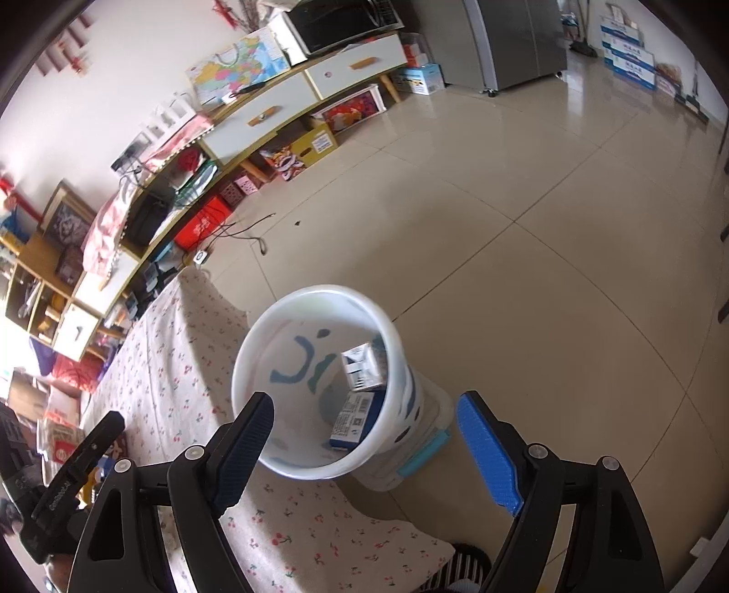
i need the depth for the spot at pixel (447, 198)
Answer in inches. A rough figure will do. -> 27 in or so.
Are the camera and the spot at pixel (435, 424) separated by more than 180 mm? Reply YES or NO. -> YES
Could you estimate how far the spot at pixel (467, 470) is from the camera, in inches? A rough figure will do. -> I'd estimate 17 in.
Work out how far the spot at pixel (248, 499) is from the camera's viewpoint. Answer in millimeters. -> Looks like 205 mm.
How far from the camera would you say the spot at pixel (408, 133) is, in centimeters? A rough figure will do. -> Depth: 91 cm.
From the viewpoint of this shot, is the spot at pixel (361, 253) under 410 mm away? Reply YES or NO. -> NO
